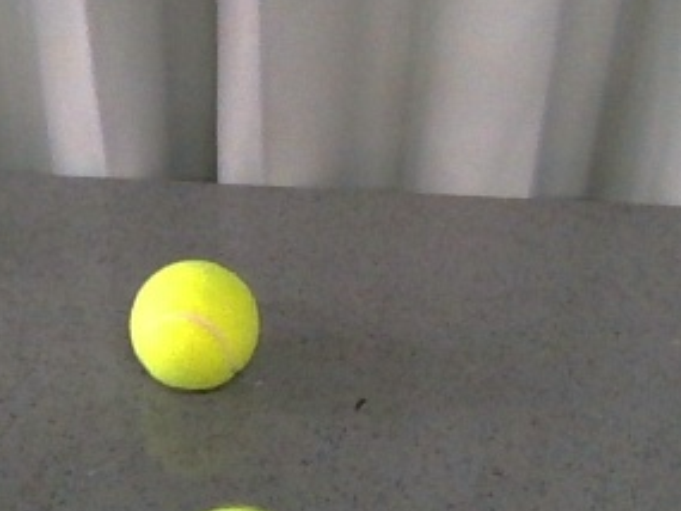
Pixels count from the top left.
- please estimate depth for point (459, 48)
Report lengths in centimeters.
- Around 66.5 centimeters.
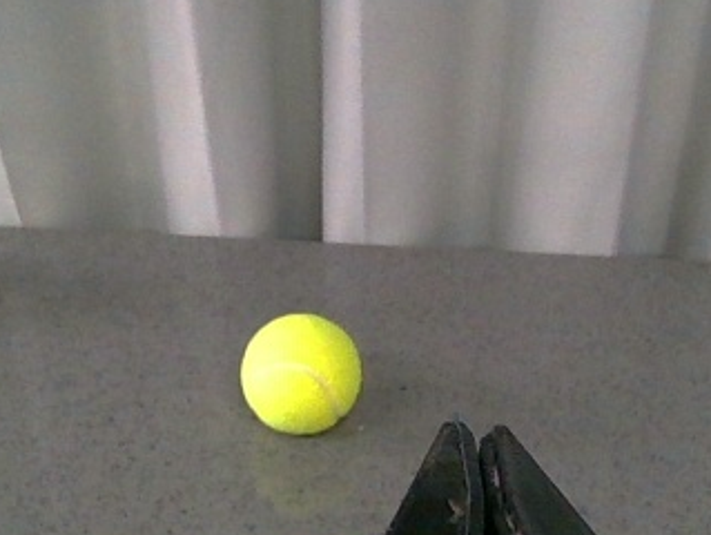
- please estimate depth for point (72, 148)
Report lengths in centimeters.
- Around 71.5 centimeters.
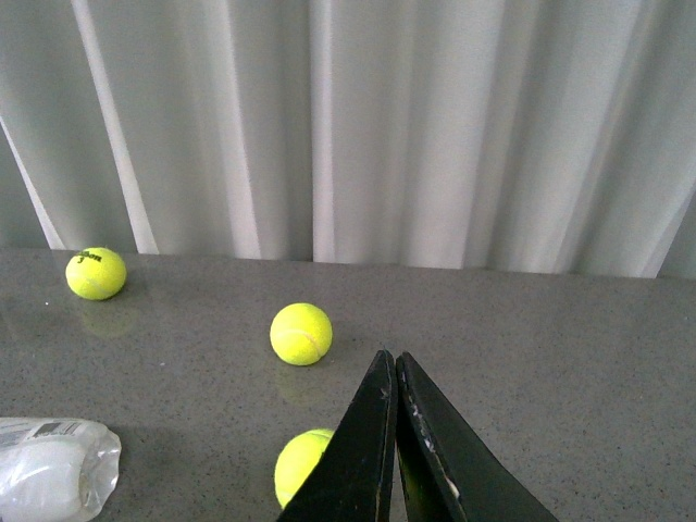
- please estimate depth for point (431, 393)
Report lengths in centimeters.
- Around 8.3 centimeters.
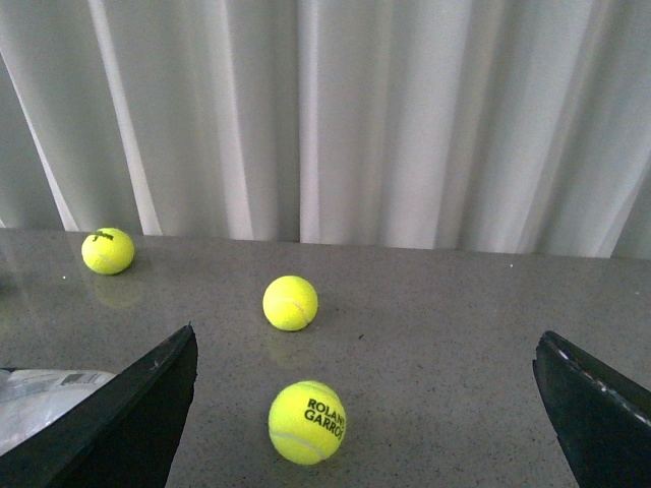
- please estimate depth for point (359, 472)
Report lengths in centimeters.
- Around 35.5 centimeters.
